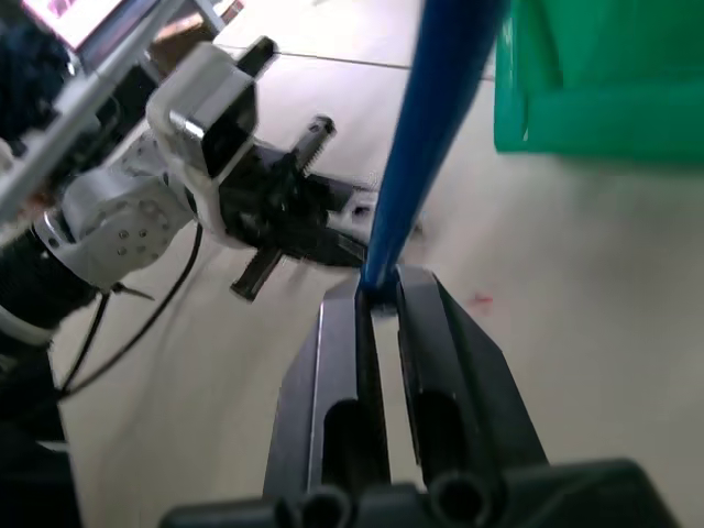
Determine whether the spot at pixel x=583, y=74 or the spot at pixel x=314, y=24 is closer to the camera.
The spot at pixel x=583, y=74.
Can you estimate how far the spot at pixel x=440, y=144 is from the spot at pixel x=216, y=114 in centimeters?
About 16.4 cm.
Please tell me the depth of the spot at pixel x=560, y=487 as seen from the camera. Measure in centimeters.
About 5.2 cm.
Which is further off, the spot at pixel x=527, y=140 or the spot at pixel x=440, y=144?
The spot at pixel x=527, y=140.
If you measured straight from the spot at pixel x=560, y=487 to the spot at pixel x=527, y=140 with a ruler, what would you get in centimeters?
About 18.5 cm.
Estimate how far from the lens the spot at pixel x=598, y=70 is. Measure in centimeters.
About 20.5 cm.
